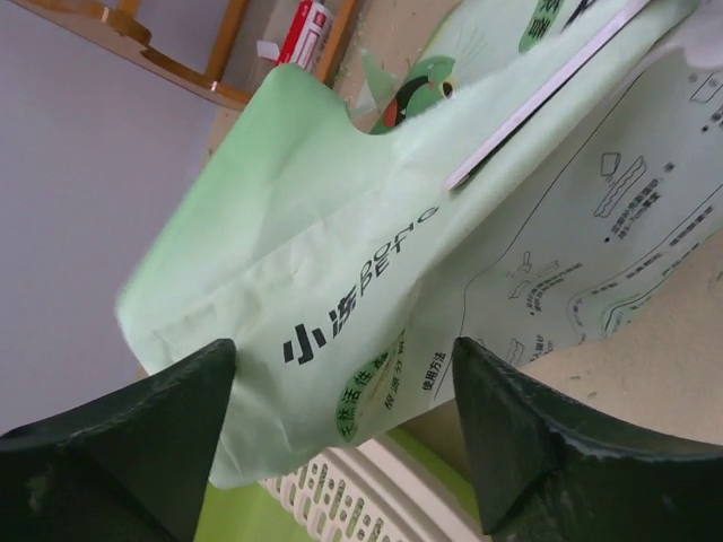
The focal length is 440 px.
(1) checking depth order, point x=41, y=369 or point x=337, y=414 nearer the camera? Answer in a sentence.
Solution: Of point x=41, y=369 and point x=337, y=414, the shallower in depth is point x=337, y=414.
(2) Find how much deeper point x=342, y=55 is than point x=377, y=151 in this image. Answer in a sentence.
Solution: Depth-wise, point x=342, y=55 exceeds point x=377, y=151 by 22.8 cm.
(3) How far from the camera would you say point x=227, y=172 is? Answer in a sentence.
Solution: Along the camera's viewing axis, point x=227, y=172 is 14.1 cm out.
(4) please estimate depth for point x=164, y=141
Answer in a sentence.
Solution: In camera coordinates, point x=164, y=141 has a depth of 47.5 cm.
